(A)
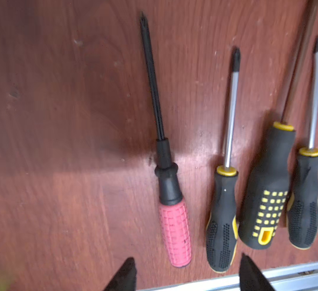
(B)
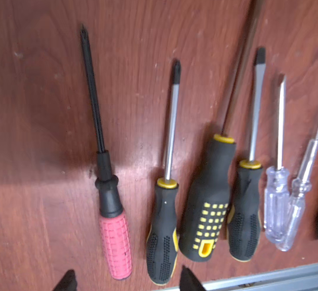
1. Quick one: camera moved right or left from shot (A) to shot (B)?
right
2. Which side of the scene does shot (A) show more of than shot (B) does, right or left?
left
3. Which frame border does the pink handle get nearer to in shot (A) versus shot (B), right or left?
right
